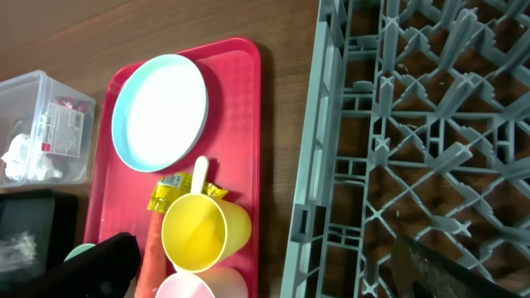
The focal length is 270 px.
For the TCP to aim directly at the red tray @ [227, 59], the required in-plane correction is 5.4 centimetres to the left and 2.7 centimetres up.
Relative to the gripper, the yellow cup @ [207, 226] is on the left.
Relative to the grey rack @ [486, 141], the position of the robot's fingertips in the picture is lower.
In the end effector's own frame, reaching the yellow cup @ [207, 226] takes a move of 6.9 centimetres to the left, 15.4 centimetres down and 18.9 centimetres forward.
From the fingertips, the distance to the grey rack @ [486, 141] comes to 24.2 centimetres.
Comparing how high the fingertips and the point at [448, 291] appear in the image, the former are higher.
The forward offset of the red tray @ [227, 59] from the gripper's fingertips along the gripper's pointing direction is 34.1 centimetres.
